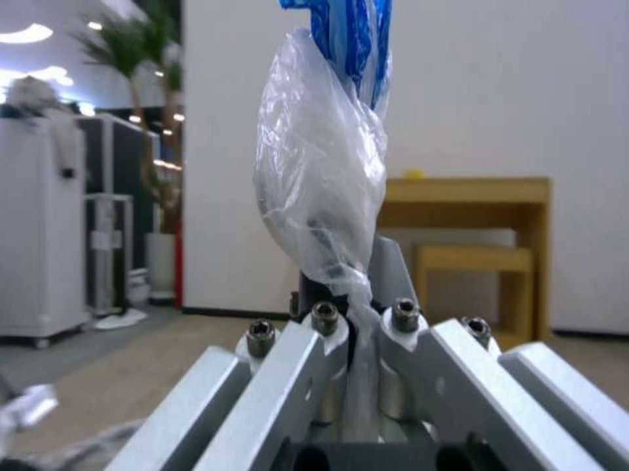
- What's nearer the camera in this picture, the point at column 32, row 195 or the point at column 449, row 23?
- The point at column 32, row 195 sits closer.
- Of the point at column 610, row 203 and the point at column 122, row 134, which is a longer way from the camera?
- I think the point at column 122, row 134.
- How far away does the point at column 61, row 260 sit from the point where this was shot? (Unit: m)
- 2.02 metres, roughly.
